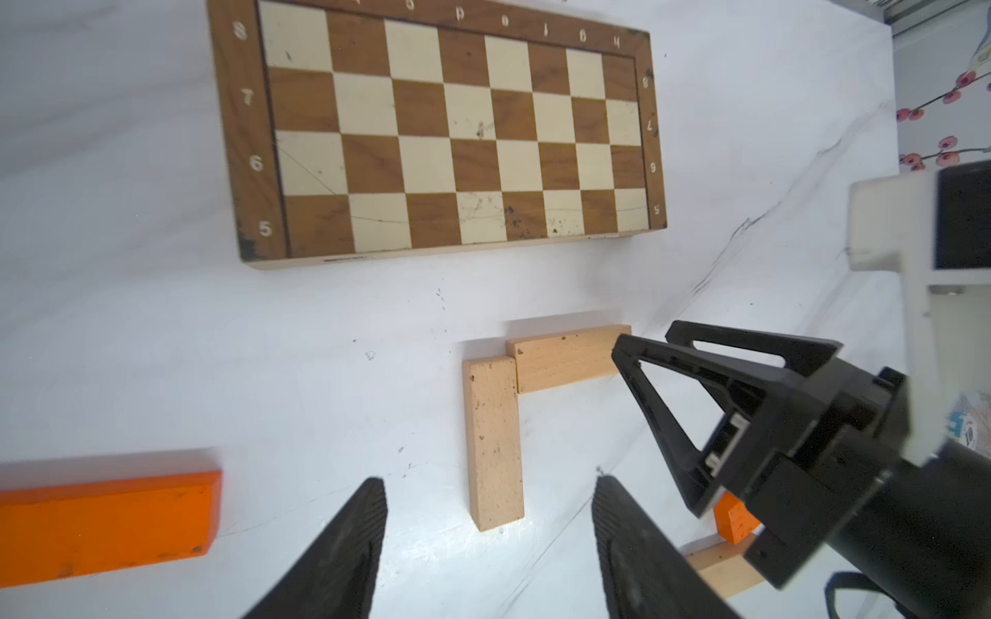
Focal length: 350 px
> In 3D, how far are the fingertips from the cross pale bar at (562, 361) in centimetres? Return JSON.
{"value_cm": 13.0}
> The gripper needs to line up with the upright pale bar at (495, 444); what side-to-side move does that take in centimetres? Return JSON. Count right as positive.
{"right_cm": 0.3}
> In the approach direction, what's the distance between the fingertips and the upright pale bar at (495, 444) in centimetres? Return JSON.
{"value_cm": 8.0}
